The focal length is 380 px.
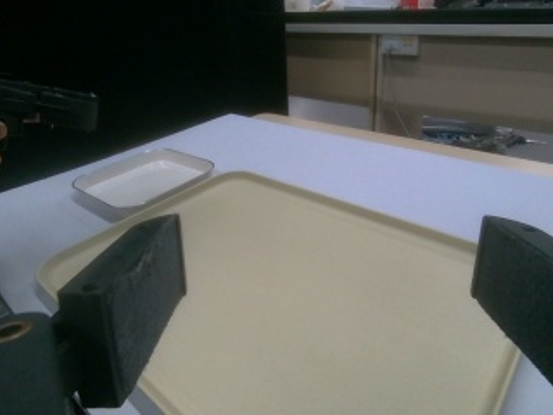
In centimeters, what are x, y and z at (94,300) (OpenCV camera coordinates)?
(-2.9, 1.5, 6.2)

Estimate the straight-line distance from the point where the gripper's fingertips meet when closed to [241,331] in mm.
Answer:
195

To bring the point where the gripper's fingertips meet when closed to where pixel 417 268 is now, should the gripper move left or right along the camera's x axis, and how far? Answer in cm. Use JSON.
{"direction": "right", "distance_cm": 10.9}

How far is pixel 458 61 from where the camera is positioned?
38.69 inches

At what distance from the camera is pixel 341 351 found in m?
0.258

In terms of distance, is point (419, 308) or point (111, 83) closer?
point (419, 308)

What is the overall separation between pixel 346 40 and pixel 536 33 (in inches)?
20.40

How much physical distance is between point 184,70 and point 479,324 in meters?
0.736

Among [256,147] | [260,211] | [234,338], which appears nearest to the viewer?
[234,338]

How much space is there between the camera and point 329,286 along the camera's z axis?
314 millimetres

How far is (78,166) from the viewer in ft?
2.130

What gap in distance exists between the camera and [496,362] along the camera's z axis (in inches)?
9.20

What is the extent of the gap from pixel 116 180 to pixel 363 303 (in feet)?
1.317

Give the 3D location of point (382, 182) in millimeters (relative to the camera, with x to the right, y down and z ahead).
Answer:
(134, -32, 466)

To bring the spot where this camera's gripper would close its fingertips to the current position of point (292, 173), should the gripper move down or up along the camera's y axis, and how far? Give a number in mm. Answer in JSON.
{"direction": "up", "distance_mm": 54}

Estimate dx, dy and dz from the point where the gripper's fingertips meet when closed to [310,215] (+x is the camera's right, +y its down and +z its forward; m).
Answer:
(0.024, 0.000, 0.303)

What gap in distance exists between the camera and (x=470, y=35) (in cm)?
87.8

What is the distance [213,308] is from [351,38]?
1060mm

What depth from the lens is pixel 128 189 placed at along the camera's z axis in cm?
51.1

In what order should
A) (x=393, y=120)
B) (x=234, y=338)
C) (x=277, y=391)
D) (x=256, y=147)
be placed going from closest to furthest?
1. (x=277, y=391)
2. (x=234, y=338)
3. (x=256, y=147)
4. (x=393, y=120)

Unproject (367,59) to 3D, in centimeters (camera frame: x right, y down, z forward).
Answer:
(27.8, -45.3, 113.5)

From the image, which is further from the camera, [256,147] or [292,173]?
[256,147]

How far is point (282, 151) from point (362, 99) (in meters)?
0.729

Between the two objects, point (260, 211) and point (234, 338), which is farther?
point (260, 211)

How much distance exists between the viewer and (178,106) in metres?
0.803

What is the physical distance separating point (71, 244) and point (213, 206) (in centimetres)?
15.4

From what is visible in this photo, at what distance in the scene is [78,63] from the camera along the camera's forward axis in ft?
2.089
